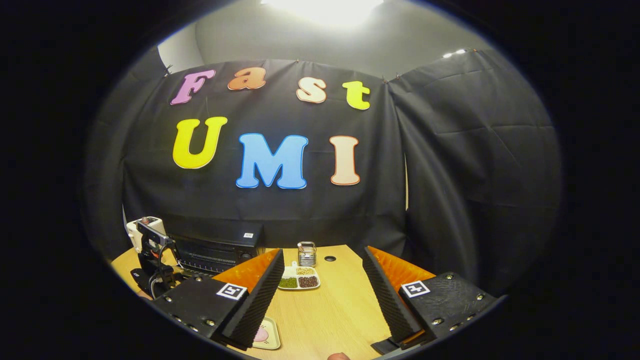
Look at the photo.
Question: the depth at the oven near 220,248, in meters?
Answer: 0.372 meters

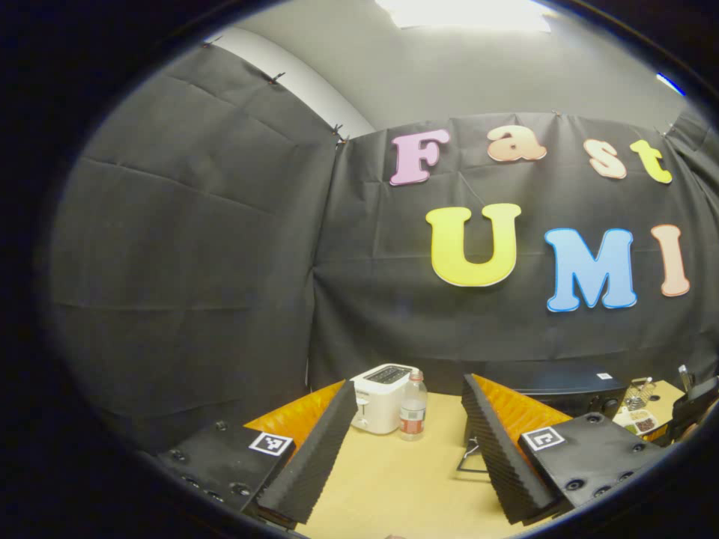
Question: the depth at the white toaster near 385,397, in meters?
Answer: 0.487 meters

